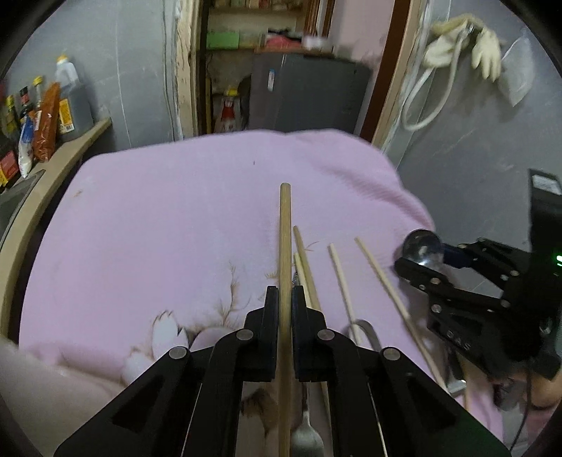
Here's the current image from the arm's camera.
| pixel of the wooden chopstick | (285, 246) |
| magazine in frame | No. |
| the pink cloth at (175, 210) camera distance | 176 mm. |
| straight-line distance the spot at pixel (272, 72) to the spot at pixel (316, 117) | 324 mm. |
